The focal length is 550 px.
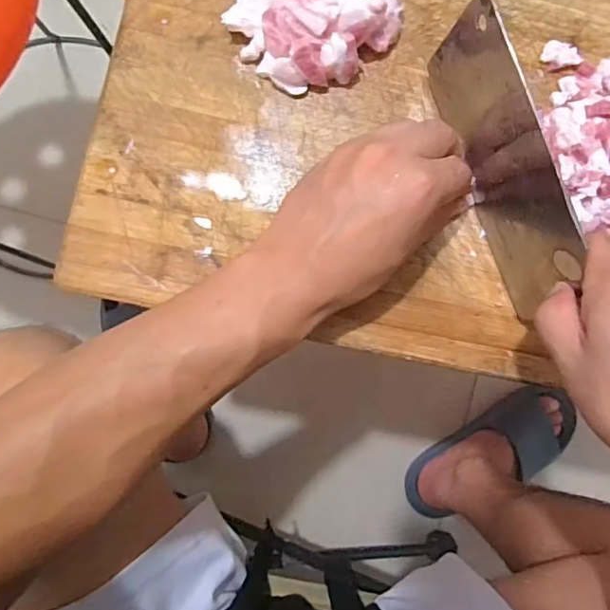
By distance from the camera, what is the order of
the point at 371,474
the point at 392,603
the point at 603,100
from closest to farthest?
the point at 603,100 < the point at 392,603 < the point at 371,474

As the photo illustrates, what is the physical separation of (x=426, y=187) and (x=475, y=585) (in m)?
0.360

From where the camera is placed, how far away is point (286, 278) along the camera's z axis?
11.36 inches

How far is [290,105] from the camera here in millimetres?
364

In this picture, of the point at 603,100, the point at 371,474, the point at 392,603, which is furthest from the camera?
the point at 371,474

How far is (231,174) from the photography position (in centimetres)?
36.1

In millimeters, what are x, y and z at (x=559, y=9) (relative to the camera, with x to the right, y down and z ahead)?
(185, -214, 370)

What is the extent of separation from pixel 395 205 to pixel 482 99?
0.094 m

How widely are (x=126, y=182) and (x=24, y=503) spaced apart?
19.3 cm

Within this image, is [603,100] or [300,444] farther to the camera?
[300,444]

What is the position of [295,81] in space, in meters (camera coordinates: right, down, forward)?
(-0.004, -0.147, 0.355)

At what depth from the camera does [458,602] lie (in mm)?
461

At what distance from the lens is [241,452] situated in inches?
31.77

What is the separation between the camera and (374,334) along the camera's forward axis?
35.5 cm

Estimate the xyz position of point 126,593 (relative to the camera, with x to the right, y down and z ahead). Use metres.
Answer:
(-0.117, 0.194, 0.396)

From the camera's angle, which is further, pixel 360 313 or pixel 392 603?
pixel 392 603

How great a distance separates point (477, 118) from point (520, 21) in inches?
4.32

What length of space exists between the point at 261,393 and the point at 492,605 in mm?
444

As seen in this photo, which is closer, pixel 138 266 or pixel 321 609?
pixel 138 266

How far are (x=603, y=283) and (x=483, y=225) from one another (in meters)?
0.126

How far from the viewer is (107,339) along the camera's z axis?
0.290 m

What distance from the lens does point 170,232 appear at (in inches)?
14.07

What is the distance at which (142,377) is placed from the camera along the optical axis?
0.276 m
